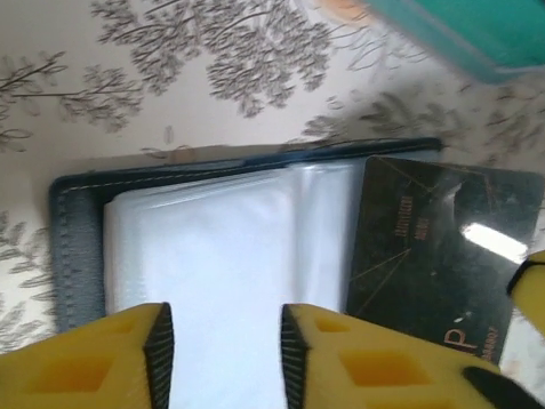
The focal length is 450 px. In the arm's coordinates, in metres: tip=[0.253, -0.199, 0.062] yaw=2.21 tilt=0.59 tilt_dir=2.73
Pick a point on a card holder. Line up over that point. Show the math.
Card holder: pixel (79, 197)
Going straight down, the gripper lands at: (151, 255)
Offset right in the image ≈ -0.019 m
Offset up in the image ≈ 0.020 m
Image right, in the arm's axes = (cos(yaw), sin(yaw)) = (cos(2.21), sin(2.21)) = (-0.597, 0.803)
Image up, in the arm's axes = (-sin(yaw), cos(yaw)) = (-0.803, -0.597)
Move = offset right × image right + offset up × image up = -0.019 × (-0.597, 0.803) + 0.020 × (-0.803, -0.597) = (-0.005, -0.027) m
Target = tip + move = (0.253, -0.199) + (-0.005, -0.027) = (0.248, -0.226) m
Distance to move = √((-0.005)² + (-0.027)²) = 0.027 m
Lined up before the move (within 0.02 m)? 0.027 ≥ 0.02, so no
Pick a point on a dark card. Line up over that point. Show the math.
Dark card: pixel (445, 231)
Going straight down, the gripper lands at: (151, 255)
Offset right in the image ≈ 0.094 m
Offset up in the image ≈ -0.001 m
Image right, in the arm's axes = (cos(yaw), sin(yaw)) = (cos(2.21), sin(2.21)) = (-0.597, 0.803)
Image up, in the arm's axes = (-sin(yaw), cos(yaw)) = (-0.803, -0.597)
Move = offset right × image right + offset up × image up = 0.094 × (-0.597, 0.803) + (-0.001) × (-0.803, -0.597) = (-0.055, 0.076) m
Target = tip + move = (0.253, -0.199) + (-0.055, 0.076) = (0.198, -0.123) m
Distance to move = √((-0.055)² + 0.076²) = 0.094 m
Lined up before the move (within 0.02 m)? 0.094 ≥ 0.02, so no
